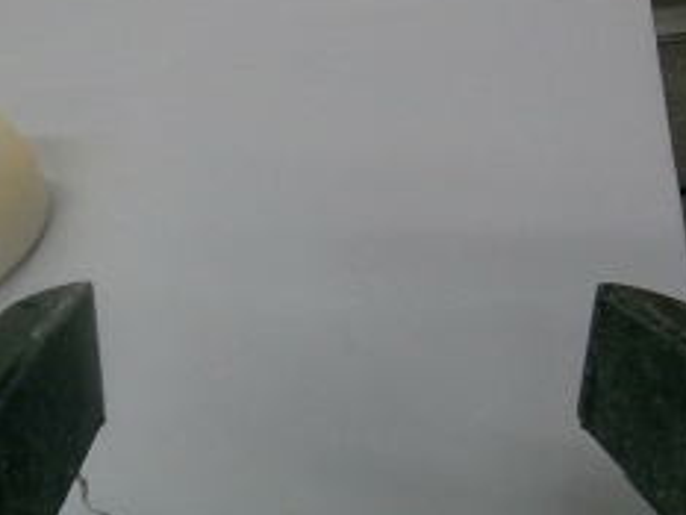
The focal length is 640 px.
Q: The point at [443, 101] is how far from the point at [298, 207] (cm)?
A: 5.7 cm.
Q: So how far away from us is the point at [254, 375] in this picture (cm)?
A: 15.2 cm.
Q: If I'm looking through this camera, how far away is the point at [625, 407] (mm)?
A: 90 mm.
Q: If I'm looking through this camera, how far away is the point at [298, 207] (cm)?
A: 18.4 cm.
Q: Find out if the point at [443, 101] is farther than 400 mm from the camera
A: No.
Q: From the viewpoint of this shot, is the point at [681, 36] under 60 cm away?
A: No.
